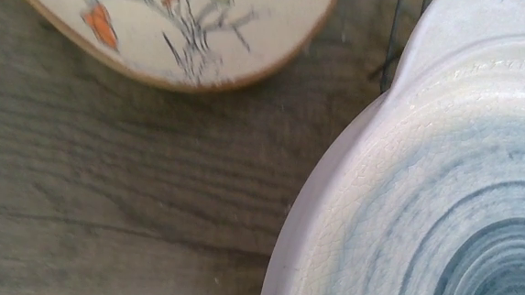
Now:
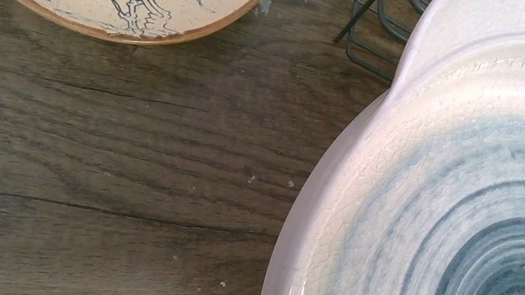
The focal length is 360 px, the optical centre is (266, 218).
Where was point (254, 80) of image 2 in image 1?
[293, 116]
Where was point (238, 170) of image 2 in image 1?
[276, 201]
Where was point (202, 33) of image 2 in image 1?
[250, 80]
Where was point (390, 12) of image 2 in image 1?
hidden
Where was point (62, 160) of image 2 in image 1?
[122, 191]
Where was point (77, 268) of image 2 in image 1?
[131, 289]
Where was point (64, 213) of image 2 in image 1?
[122, 239]
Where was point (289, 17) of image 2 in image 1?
[328, 56]
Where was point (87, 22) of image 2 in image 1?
[151, 72]
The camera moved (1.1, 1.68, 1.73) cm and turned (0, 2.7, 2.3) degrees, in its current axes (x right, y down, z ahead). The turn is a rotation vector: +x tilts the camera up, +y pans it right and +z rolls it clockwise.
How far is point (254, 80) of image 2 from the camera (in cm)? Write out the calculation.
Same point in image 1: (293, 116)
Lens distortion: small
Without the rotation = (293, 116) rotated by (0, -2.7, -2.3) degrees = (272, 116)
Shift in y = 116 - 80 = 36 px
Pixels from centre = 116 - 218 = -102 px
Depth = (focal length × move down - pixels from centre × move ahead) / shift = (360 × 1.68 - (-102) × 1.73) / 36 = (604.8 - (-176.46)) / 36 = 781.26 / 36 = 21.7 cm
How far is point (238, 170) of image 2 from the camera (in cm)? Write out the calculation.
Same point in image 1: (276, 201)
Lens distortion: small
Without the rotation = (276, 201) rotated by (0, -2.7, -2.3) degrees = (258, 201)
Shift in y = 201 - 170 = 31 px
Pixels from centre = 201 - 218 = -17 px
Depth = (focal length × move down - pixels from centre × move ahead) / shift = (360 × 1.68 - (-17) × 1.73) / 31 = (604.8 - (-29.41)) / 31 = 634.21 / 31 = 20.5 cm
